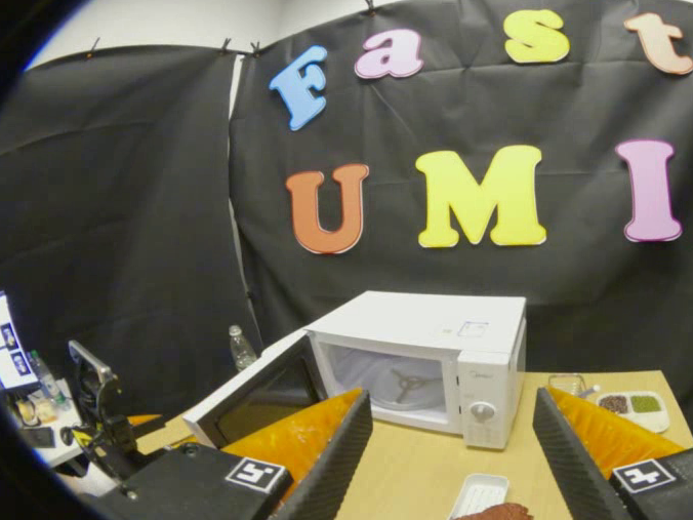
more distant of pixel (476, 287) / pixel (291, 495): pixel (476, 287)
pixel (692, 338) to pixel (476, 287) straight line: 67.9 cm
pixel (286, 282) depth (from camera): 120.9 cm
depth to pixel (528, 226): 75.4 cm
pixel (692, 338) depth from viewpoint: 48.2 cm
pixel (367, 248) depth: 100.4 cm
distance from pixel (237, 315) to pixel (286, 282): 23.1 cm
